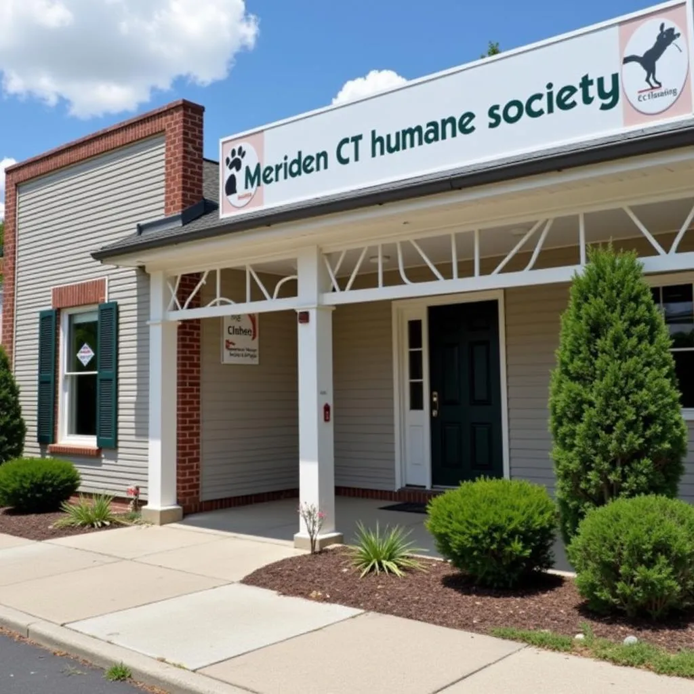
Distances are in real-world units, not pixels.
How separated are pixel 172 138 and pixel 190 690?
24.6 ft

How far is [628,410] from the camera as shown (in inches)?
205

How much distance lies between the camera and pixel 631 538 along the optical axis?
4668 millimetres

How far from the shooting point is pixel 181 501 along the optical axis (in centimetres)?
937

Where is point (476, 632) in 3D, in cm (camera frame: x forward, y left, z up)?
(494, -84, -184)

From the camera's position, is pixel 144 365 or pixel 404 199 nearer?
pixel 404 199

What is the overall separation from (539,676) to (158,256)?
6.13m

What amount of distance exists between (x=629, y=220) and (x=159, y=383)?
5.46 m

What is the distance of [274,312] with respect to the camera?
10.8 m

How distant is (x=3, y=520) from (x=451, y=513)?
21.0 feet

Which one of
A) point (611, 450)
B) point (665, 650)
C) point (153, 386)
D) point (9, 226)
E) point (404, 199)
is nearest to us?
point (665, 650)

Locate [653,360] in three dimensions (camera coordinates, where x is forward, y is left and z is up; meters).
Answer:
(5.32, -2.13, -0.10)

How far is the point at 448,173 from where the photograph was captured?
6527 millimetres

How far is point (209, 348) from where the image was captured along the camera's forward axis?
384 inches

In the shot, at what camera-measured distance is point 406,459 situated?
10.2 metres

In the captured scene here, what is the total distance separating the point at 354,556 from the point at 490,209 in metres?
3.20

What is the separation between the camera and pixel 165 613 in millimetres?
5605

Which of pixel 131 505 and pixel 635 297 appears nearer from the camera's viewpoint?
pixel 635 297

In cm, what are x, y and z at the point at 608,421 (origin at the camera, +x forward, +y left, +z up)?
(528, -180, -51)

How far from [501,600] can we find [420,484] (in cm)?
451

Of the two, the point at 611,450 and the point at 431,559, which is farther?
the point at 431,559

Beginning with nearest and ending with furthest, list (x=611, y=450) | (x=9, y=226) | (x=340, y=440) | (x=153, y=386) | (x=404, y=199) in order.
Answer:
(x=611, y=450) < (x=404, y=199) < (x=153, y=386) < (x=340, y=440) < (x=9, y=226)

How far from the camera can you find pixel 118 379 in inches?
403
